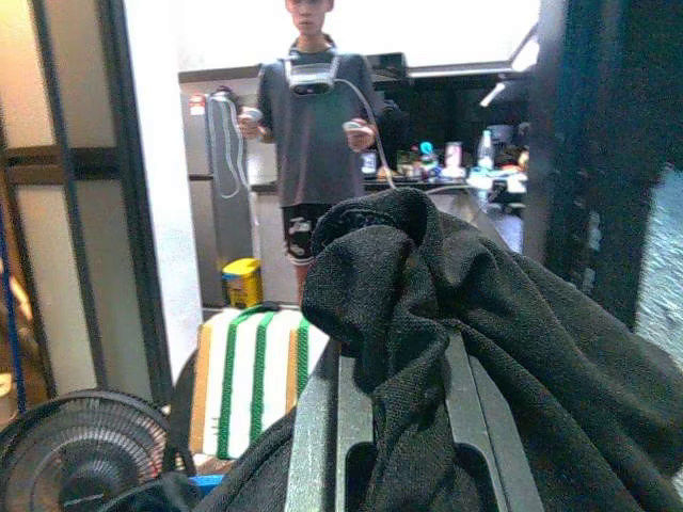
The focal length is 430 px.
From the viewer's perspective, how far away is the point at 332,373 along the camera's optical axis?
0.080 meters

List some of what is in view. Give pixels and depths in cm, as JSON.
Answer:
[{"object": "garment", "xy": [448, 309], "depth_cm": 9.6}]

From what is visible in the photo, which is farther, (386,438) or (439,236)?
(439,236)

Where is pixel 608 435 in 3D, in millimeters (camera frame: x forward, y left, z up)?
(93, -57, -40)

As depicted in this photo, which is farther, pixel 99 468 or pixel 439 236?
pixel 99 468

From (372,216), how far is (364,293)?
0.027 meters

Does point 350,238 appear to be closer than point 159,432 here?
Yes

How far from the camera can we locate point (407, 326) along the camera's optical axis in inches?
3.05

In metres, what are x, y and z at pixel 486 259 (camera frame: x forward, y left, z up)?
(0.100, -0.034, -0.002)

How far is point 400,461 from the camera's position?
2.63 inches

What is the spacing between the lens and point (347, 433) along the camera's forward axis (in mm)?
69

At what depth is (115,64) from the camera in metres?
1.209

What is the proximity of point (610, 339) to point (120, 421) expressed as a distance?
2.501 ft

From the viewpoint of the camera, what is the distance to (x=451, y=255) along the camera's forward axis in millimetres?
99

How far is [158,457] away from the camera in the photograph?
682 millimetres

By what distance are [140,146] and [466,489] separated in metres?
1.348

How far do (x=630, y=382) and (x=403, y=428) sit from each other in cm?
6.6

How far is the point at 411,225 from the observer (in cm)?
10.1
